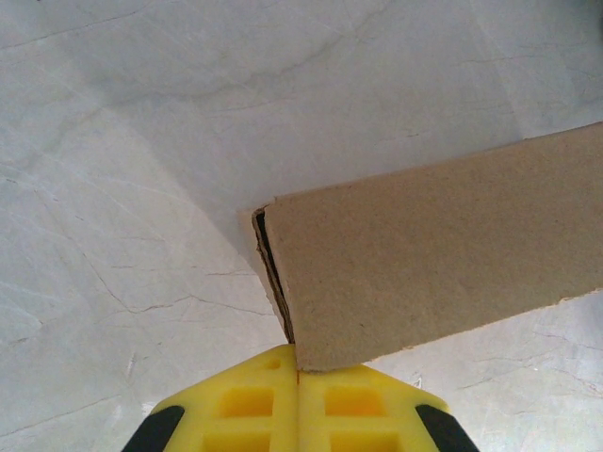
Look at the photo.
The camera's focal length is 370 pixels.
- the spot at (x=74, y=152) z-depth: 20.4 cm
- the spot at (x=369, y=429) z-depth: 5.8 cm
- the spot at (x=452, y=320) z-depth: 7.9 cm
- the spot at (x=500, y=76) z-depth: 25.1 cm
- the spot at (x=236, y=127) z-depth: 22.0 cm
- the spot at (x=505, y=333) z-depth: 26.3 cm
